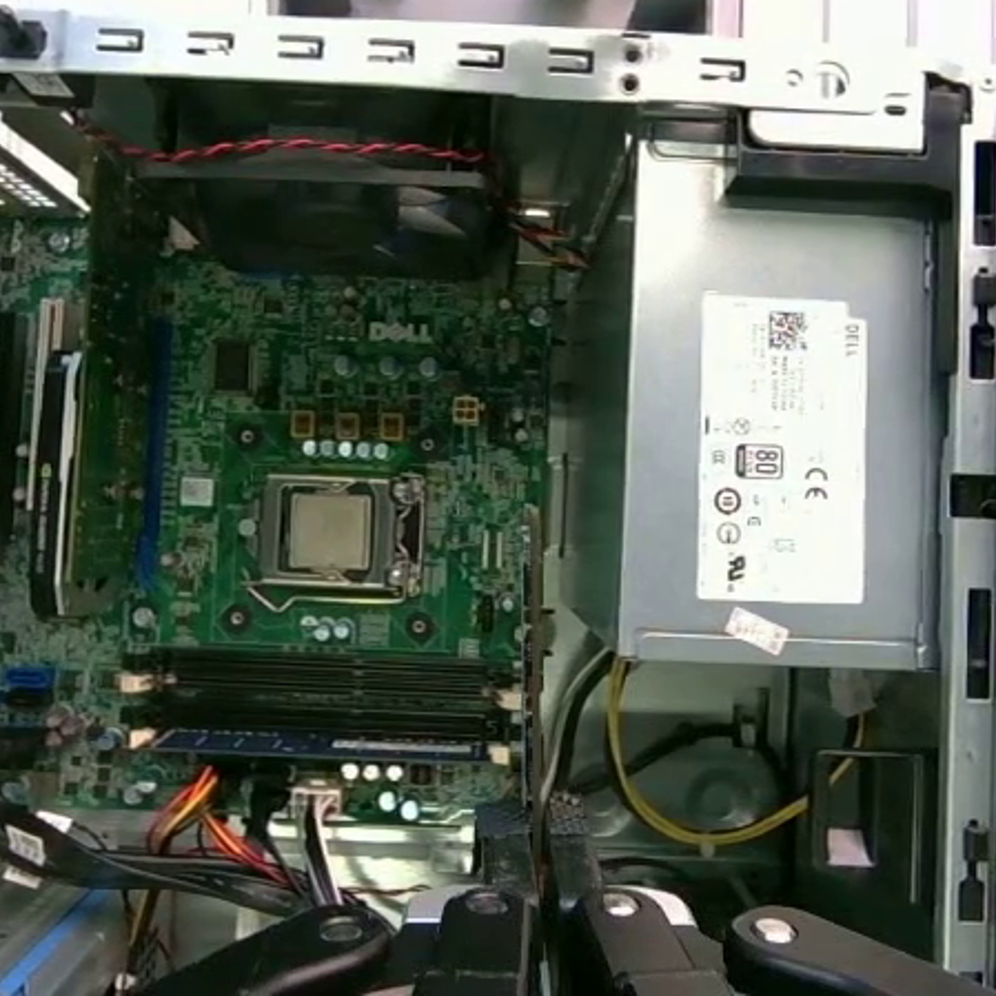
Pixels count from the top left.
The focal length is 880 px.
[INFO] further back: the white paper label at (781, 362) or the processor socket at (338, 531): The processor socket.
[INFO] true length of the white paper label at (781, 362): 3.0 inches.
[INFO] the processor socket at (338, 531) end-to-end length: 2.6 inches.
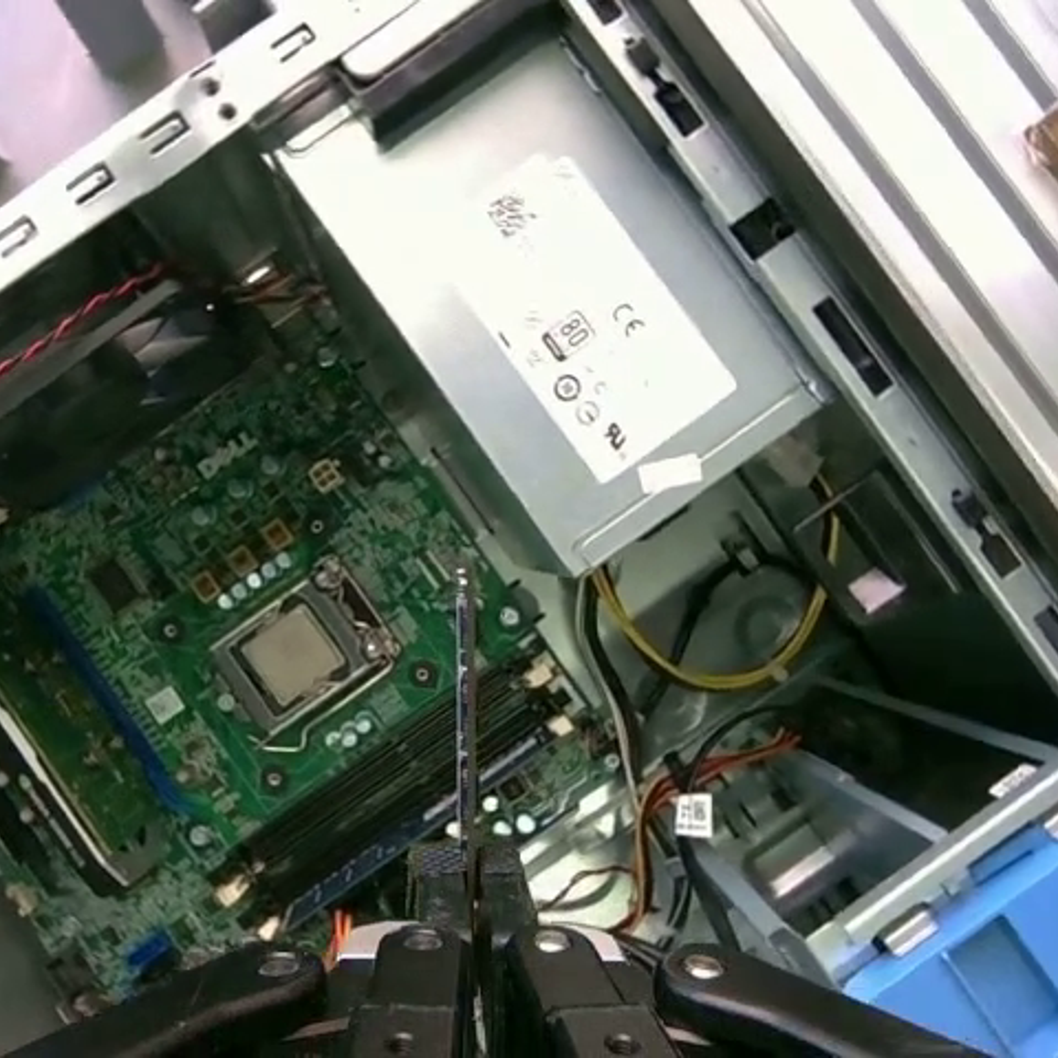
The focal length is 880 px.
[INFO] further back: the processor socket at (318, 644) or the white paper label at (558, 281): The processor socket.
